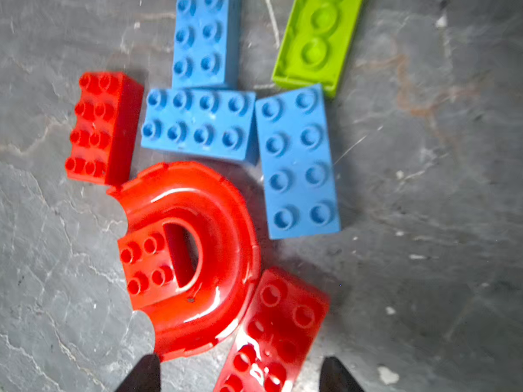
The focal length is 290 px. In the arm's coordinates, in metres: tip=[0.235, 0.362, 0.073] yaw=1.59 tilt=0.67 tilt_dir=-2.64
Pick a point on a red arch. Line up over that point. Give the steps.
Red arch: at (203, 221)
Spot straight below the gripper: (268, 333)
Error right in the picture ≈ -0.036 m
Error up in the picture ≈ 0.048 m
Picture right, in the arm's axes = (cos(yaw), sin(yaw)) = (cos(1.59), sin(1.59)) = (-0.019, 1.000)
Picture up, in the arm's axes = (-sin(yaw), cos(yaw)) = (-1.000, -0.019)
Move = error right × picture right + error up × picture up = -0.036 × (-0.019, 1.000) + 0.048 × (-1.000, -0.019) = (-0.047, -0.037) m
New position = tip + move = (0.235, 0.362) + (-0.047, -0.037) = (0.188, 0.325) m
Length of the move = √((-0.047)² + (-0.037)²) = 0.060 m
Lined up before moving (within 0.02 m)? 0.060 ≥ 0.02, so no
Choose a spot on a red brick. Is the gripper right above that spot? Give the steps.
Red brick: at (104, 125)
Spot straight below the gripper: (268, 333)
Error right in the picture ≈ -0.100 m
Error up in the picture ≈ 0.103 m
Picture right, in the arm's axes = (cos(yaw), sin(yaw)) = (cos(1.59), sin(1.59)) = (-0.019, 1.000)
Picture up, in the arm's axes = (-sin(yaw), cos(yaw)) = (-1.000, -0.019)
Move = error right × picture right + error up × picture up = -0.100 × (-0.019, 1.000) + 0.103 × (-1.000, -0.019) = (-0.101, -0.102) m
New position = tip + move = (0.235, 0.362) + (-0.101, -0.102) = (0.134, 0.260) m
Length of the move = √((-0.101)² + (-0.102)²) = 0.144 m
Lined up (within 0.02 m)? 0.144 ≥ 0.02, so no
